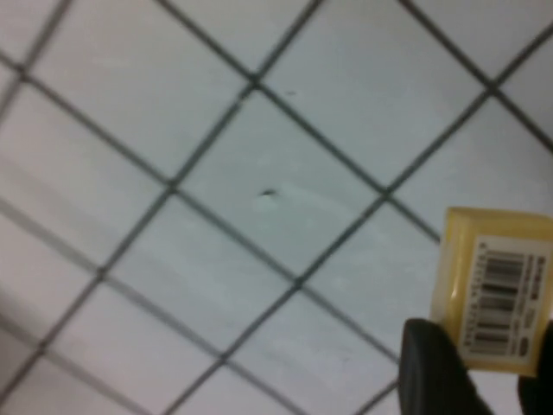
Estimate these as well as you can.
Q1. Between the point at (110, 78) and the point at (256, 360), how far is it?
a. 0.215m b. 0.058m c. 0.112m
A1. c

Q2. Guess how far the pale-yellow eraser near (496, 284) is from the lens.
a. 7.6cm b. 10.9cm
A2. b

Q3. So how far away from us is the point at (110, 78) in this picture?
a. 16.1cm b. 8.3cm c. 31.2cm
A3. a

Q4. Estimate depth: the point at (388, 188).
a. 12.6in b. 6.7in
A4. b

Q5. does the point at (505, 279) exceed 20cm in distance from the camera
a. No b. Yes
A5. a

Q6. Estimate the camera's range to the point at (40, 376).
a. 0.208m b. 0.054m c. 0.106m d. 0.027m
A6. a

